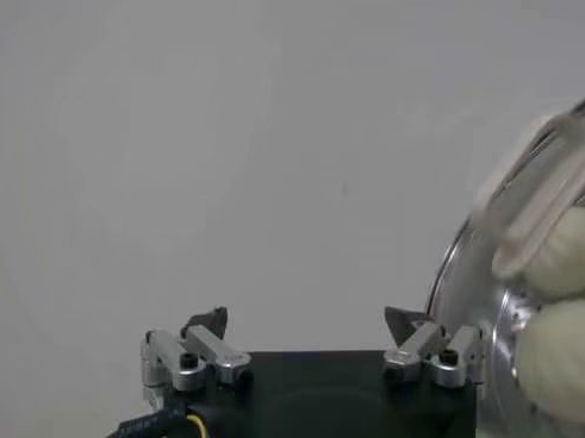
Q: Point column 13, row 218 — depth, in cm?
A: 57.6 cm
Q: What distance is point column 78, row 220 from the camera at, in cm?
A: 57.6 cm
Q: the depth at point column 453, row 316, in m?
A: 0.348 m
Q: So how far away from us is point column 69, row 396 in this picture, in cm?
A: 62.0 cm
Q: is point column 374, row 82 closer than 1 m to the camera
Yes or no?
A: Yes
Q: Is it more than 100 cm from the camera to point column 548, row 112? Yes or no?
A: No
